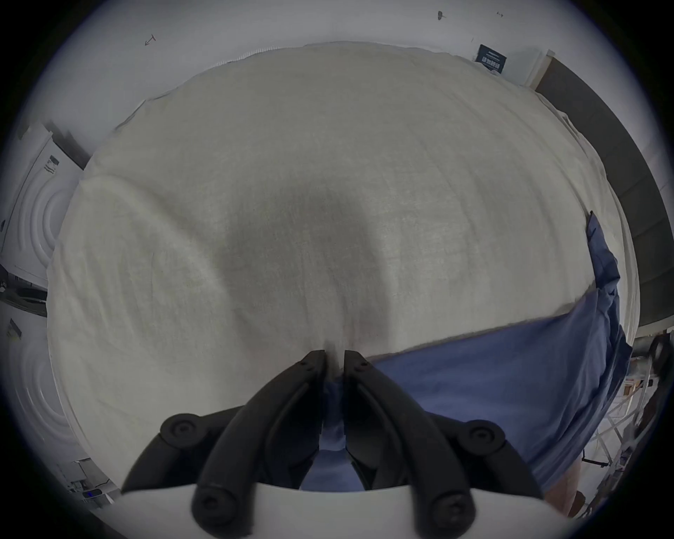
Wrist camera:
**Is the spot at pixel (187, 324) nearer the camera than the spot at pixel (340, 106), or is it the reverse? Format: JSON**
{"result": "spot at pixel (187, 324)"}

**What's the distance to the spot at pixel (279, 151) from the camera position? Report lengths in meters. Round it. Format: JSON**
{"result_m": 0.16}

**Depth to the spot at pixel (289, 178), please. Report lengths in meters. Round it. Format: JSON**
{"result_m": 0.15}

